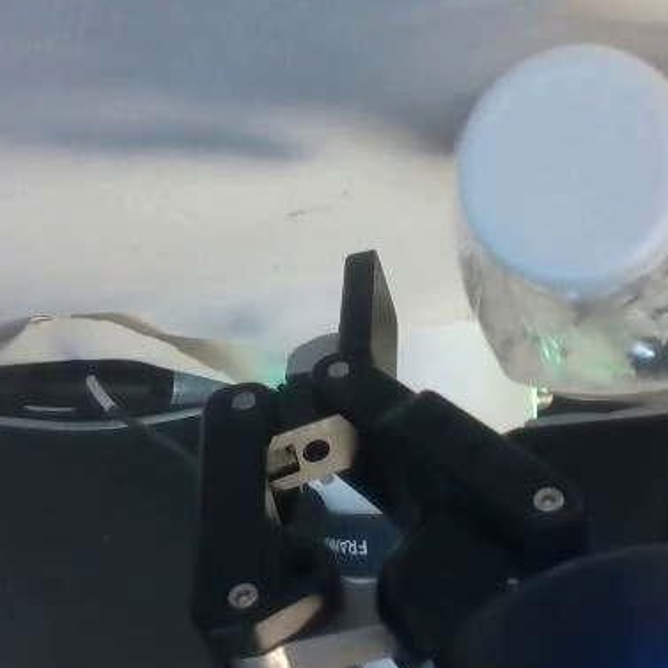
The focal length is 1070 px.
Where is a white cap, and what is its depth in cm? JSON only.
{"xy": [578, 149], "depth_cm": 14.4}
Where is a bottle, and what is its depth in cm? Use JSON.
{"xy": [622, 236], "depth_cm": 14.2}
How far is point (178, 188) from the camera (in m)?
0.283
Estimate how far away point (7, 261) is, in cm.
37.3
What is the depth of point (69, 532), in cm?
85.6
